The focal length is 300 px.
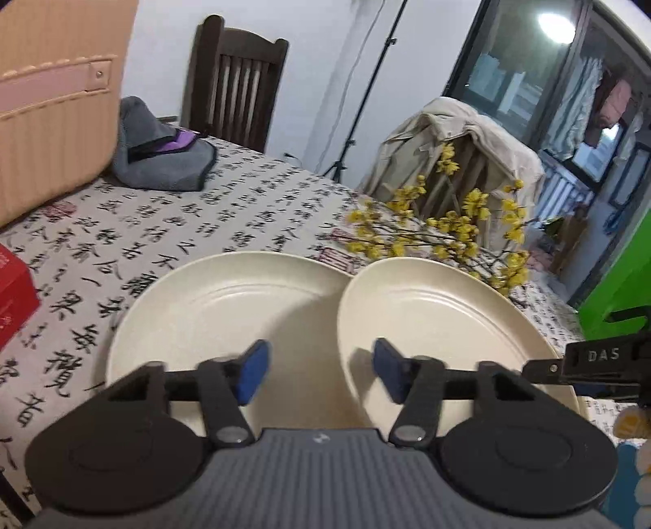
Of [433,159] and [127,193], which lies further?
[433,159]

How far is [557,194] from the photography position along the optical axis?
9.712ft

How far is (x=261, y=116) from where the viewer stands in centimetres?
87.4

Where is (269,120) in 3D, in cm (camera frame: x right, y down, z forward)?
(-17.5, -48.8, 89.6)

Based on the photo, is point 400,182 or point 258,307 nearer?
point 258,307

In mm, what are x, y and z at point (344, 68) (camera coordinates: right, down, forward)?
(113, -1065, 1341)

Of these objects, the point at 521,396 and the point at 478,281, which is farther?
the point at 478,281

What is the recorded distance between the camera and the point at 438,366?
9.4cm

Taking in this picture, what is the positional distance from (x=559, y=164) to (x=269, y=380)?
13.644 ft

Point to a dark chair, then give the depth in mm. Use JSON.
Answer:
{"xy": [240, 81], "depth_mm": 678}

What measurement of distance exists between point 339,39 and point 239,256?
1567 mm

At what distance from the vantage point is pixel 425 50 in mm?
1234

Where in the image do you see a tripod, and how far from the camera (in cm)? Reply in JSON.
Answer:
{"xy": [366, 90], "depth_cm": 131.0}

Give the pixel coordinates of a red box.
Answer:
[12,293]

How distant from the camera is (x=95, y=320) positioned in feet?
0.513

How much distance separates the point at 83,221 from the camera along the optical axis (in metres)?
0.215

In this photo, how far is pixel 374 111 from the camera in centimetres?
141.6

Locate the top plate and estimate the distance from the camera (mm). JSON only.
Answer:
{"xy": [427, 326], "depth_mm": 219}

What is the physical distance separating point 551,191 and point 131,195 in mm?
4236

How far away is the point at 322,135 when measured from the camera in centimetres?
156.5

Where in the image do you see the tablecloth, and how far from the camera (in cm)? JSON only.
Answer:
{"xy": [122, 252], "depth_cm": 21.0}

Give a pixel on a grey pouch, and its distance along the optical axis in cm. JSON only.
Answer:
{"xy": [163, 163], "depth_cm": 31.4}

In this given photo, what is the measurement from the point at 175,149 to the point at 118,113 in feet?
0.399
